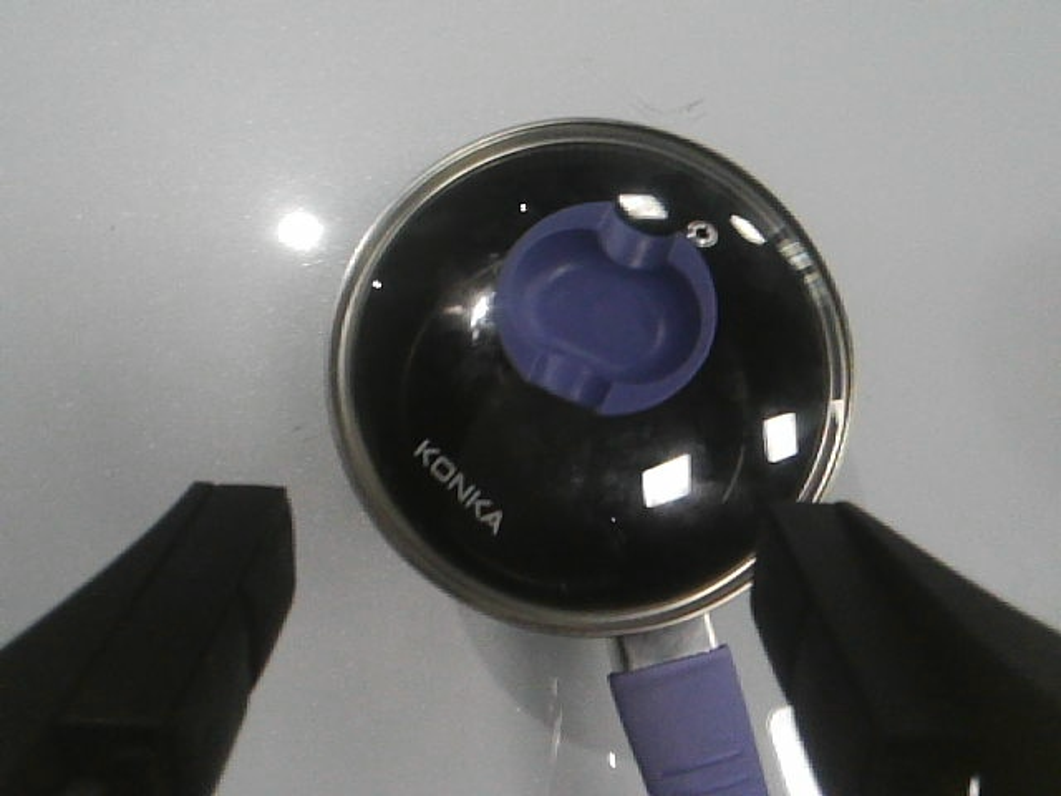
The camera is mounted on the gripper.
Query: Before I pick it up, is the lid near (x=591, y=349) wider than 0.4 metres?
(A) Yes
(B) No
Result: B
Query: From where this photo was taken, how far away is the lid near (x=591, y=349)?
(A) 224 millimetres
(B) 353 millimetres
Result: A
